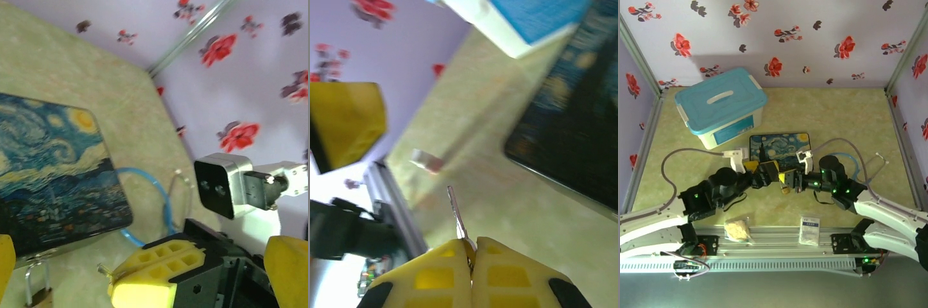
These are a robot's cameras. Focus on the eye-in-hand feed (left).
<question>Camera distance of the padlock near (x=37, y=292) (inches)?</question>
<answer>around 9.9 in</answer>
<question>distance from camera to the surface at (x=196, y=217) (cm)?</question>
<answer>around 59.8 cm</answer>
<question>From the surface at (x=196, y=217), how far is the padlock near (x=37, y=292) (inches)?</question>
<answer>around 16.2 in</answer>
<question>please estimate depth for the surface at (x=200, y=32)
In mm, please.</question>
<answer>around 800 mm</answer>
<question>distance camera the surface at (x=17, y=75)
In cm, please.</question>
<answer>around 41.5 cm</answer>
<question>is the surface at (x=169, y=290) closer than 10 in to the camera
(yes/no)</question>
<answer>yes</answer>
